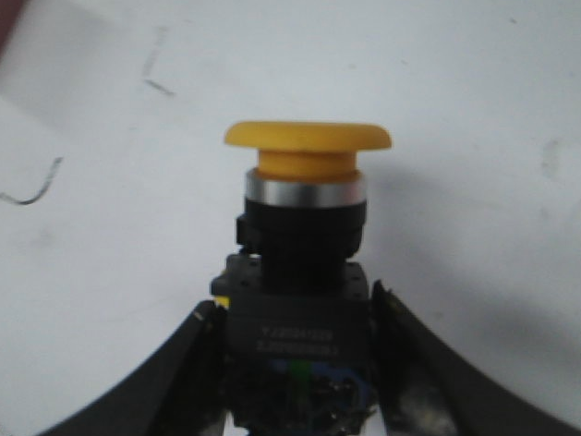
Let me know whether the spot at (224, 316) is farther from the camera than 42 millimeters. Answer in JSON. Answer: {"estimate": true}
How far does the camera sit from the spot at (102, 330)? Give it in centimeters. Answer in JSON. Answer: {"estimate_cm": 23.8}
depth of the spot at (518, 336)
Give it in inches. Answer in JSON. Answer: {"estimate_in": 7.5}
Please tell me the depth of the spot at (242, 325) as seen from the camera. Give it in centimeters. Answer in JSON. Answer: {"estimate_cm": 9.9}
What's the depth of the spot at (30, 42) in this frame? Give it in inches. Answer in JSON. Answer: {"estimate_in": 9.3}
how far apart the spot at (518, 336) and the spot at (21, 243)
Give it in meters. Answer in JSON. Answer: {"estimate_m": 0.247}
